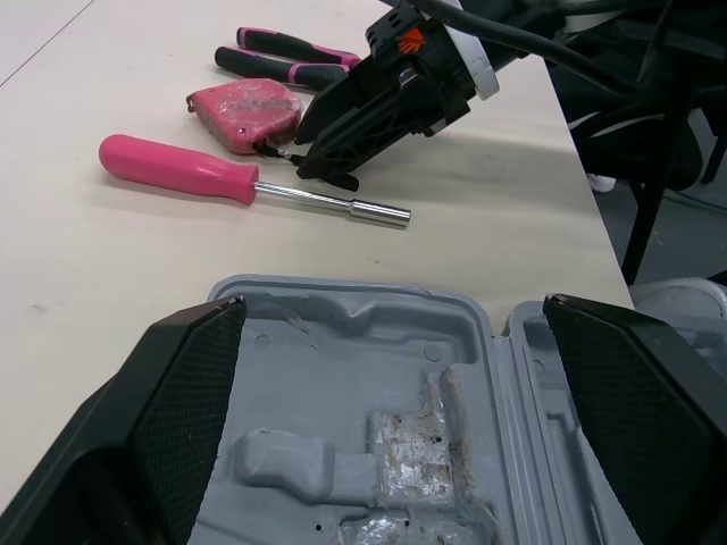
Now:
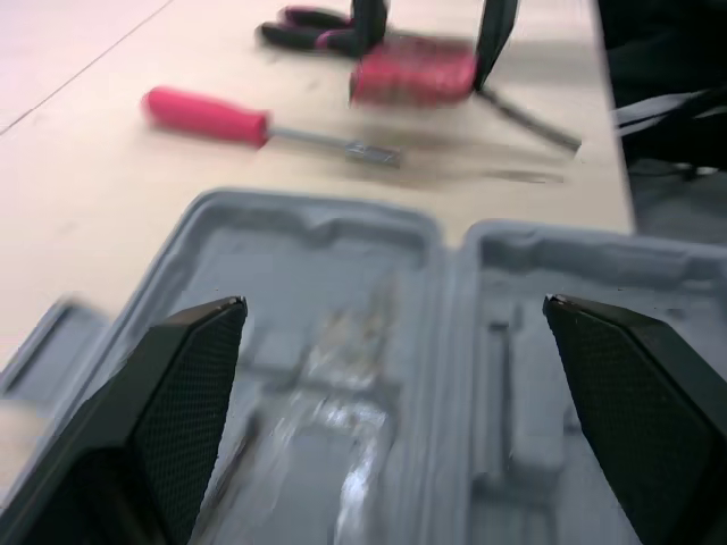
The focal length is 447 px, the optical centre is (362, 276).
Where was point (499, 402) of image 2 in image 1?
[579, 504]
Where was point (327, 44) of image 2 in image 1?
[299, 78]
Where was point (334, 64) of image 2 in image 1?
[305, 96]
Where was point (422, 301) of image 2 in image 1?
[478, 395]
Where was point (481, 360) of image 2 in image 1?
[552, 460]
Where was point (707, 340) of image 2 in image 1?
hidden
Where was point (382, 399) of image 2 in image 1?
[469, 514]
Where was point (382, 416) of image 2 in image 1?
[471, 534]
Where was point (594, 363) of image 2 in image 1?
on the gripper
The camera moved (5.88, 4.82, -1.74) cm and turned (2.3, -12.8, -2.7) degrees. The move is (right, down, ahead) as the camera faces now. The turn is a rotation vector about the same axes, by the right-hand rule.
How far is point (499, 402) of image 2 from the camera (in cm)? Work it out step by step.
Match in image 1: (579, 504)
Lens distortion: small
With the camera's turn undone = (579, 504) rotated by (-2.3, 12.8, 2.7) degrees = (713, 579)
Parallax in x = 713 - 499 = 214 px
Pixels from centre = 713 - 362 = 351 px
Depth = (focal length * move right - pixels from centre * move ahead) / parallax = (447 * 5.88 - 351 * (-1.74)) / 214 = (2628.36 - (-610.74)) / 214 = 3239.1 / 214 = 15.1 cm
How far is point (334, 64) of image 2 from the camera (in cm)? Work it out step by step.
Match in image 1: (305, 96)
Lens distortion: small
With the camera's turn undone = (305, 96) rotated by (-2.3, 12.8, 2.7) degrees = (413, 117)
Parallax in x = 413 - 334 = 79 px
Pixels from centre = 413 - 362 = 51 px
Depth = (focal length * move right - pixels from centre * move ahead) / parallax = (447 * 5.88 - 51 * (-1.74)) / 79 = (2628.36 - (-88.74)) / 79 = 2717.1 / 79 = 34.4 cm
